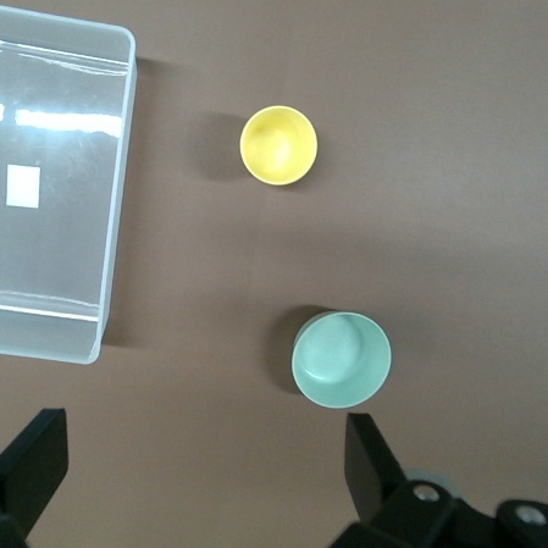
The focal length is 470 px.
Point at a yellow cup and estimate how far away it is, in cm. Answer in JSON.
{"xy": [277, 136], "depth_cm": 53.6}
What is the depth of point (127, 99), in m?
0.43
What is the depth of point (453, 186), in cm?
57.6
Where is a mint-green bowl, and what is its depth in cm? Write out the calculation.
Location: (339, 349)
Edges: (293, 354), (390, 365)
Span in pixels = sqrt((390 - 293)^2 + (365 - 354)^2) = 98 px
Real span: about 11.7 cm
Depth = focal length * real span / span in pixels = 470 * 11.7 / 98 = 56.1 cm
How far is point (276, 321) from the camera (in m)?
0.59
